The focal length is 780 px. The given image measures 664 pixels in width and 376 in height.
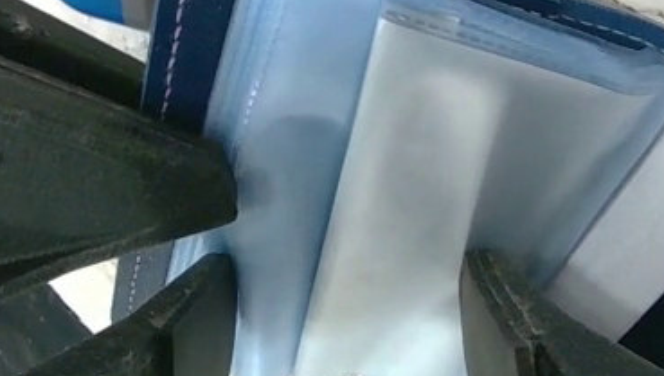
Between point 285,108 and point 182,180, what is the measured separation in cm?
2.0

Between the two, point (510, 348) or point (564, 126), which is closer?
point (510, 348)

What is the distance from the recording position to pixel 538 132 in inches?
4.63

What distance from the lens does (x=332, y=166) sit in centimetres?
12.6

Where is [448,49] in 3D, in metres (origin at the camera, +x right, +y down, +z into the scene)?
(0.017, -0.020, 0.109)

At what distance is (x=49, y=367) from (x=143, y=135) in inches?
1.54

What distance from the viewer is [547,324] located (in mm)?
102

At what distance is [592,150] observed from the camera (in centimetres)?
12.0

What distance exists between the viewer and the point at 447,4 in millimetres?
108

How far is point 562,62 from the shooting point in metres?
0.11

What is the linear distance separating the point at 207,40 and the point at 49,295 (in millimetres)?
230

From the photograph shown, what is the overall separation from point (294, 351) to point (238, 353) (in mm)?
11

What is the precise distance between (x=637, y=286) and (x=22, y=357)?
0.971 ft

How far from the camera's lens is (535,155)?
0.12 m

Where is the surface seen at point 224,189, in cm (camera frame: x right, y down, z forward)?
(-1.7, 0.0, 12.6)

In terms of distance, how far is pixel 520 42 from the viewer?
0.359 feet

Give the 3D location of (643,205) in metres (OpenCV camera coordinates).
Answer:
(0.050, 0.003, 0.121)

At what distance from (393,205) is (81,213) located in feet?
0.16

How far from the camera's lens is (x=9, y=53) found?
12.2 centimetres

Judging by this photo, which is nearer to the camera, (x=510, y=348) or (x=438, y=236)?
(x=510, y=348)

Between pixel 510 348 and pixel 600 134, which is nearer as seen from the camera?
pixel 510 348
